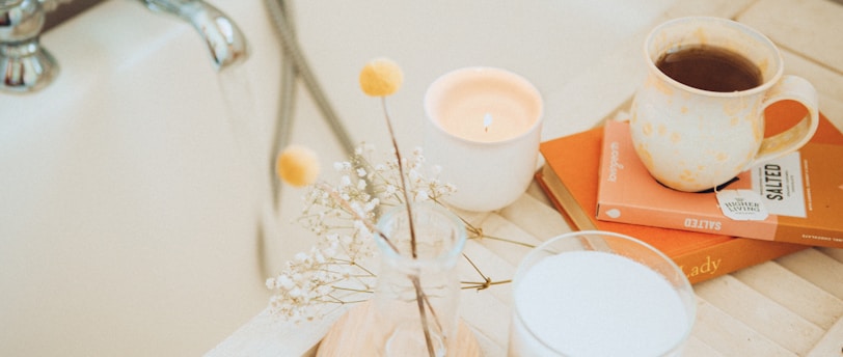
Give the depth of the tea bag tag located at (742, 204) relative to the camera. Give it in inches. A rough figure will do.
about 30 inches
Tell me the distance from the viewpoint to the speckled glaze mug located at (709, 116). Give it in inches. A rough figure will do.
about 29 inches
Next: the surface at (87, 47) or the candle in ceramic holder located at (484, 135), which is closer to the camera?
the candle in ceramic holder located at (484, 135)
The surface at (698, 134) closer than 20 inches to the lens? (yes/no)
no
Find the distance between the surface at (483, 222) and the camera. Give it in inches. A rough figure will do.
about 32 inches
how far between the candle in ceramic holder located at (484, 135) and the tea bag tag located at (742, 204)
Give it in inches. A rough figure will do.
about 7 inches
